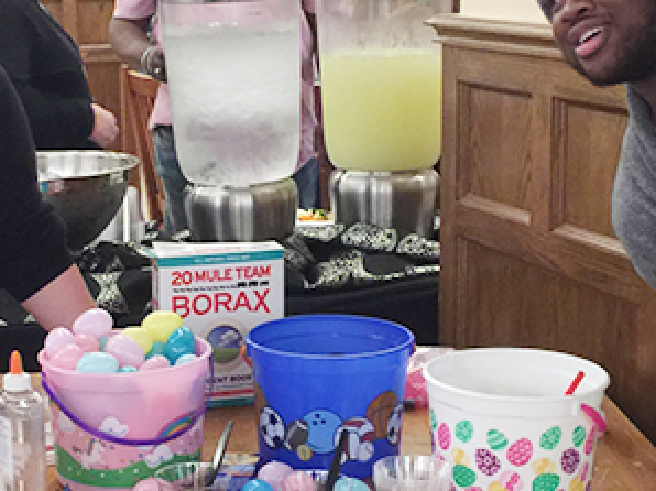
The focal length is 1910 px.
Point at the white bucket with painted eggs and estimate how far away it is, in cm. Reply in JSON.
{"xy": [516, 434], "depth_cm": 197.9}
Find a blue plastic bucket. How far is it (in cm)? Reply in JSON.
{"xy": [329, 390], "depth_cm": 210.8}
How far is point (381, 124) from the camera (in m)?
3.357
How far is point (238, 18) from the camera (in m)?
3.098
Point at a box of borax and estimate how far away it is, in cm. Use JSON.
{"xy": [223, 302], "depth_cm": 233.0}
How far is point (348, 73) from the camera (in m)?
3.352
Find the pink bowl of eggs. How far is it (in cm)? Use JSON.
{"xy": [124, 399], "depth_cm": 207.1}
